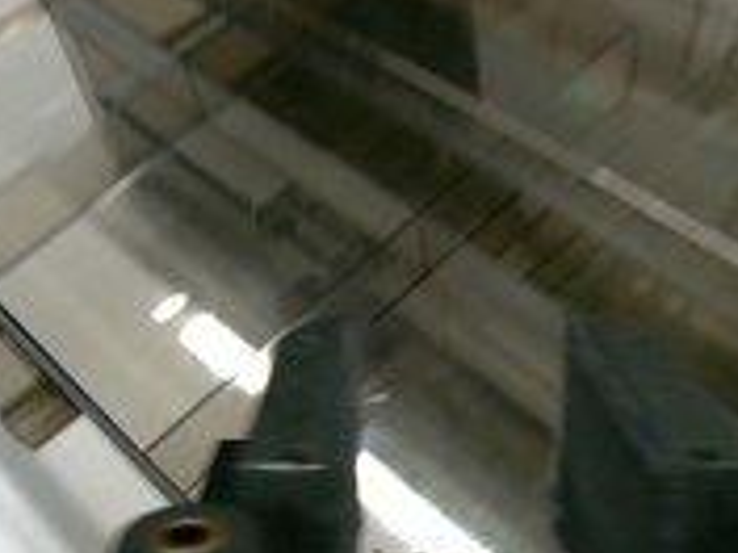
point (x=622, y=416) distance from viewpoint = 8 cm
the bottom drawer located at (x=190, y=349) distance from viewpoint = 27 cm
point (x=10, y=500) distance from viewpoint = 24 cm
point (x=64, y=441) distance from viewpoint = 25 cm
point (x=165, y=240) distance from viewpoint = 30 cm
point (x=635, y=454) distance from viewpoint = 8 cm
